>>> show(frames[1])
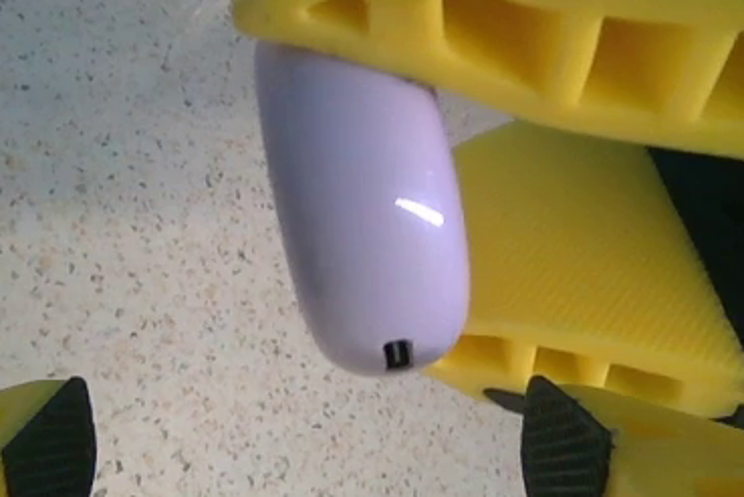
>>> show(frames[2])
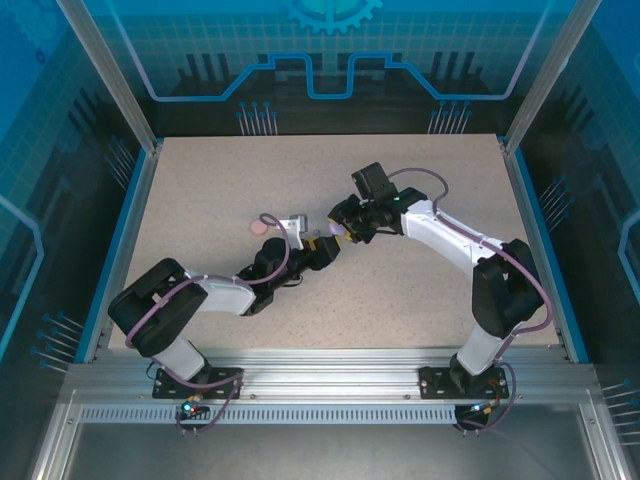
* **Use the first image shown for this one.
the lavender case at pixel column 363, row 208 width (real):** 0.02 m.
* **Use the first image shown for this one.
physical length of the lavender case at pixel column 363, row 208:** 0.03 m.
